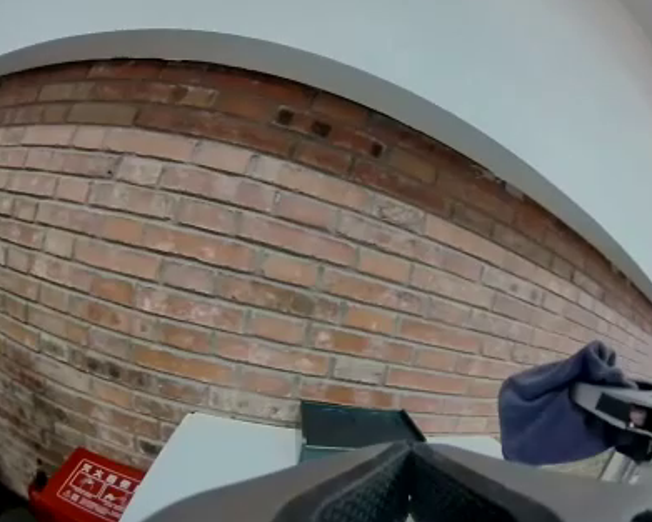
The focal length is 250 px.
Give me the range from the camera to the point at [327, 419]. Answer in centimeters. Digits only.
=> 44.2
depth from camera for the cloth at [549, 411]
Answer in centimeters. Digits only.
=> 16.0
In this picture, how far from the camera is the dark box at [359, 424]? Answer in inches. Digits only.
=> 17.2
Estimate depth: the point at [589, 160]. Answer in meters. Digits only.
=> 0.414
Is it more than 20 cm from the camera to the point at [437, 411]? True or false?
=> true
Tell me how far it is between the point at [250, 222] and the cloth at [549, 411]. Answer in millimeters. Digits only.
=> 562
